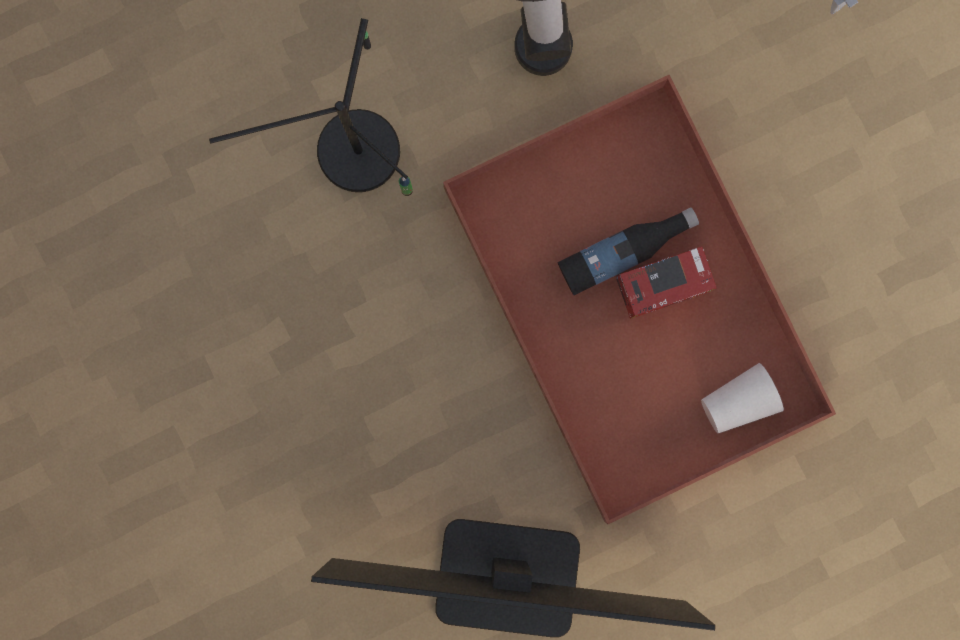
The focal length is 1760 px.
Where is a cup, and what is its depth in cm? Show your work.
Pixel: (743, 400)
Endpoints: (708, 418), (774, 385)
Apparent size = √((774 - 708)² + (418 - 385)²) = 74 px
Real size ≈ 11.6 cm
Depth = focal length · real size / apparent size = 1760 · 11.6 / 74 = 275.9 cm
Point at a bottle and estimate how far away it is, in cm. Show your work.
Pixel: (622, 251)
Endpoints: (565, 278), (695, 215)
Apparent size = √((695 - 565)² + (278 - 215)²) = 144 px
Real size ≈ 23.1 cm
Depth = focal length · real size / apparent size = 1760 · 23.1 / 144 = 282.3 cm
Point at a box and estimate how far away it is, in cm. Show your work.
Pixel: (666, 282)
Endpoints: (623, 297), (709, 267)
Apparent size = √((709 - 623)² + (297 - 267)²) = 91 px
Real size ≈ 14.4 cm
Depth = focal length · real size / apparent size = 1760 · 14.4 / 91 = 278.5 cm
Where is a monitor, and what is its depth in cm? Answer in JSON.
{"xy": [510, 583], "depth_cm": 255.5}
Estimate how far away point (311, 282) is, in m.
2.861
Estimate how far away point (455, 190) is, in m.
2.868
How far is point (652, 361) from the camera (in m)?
2.852
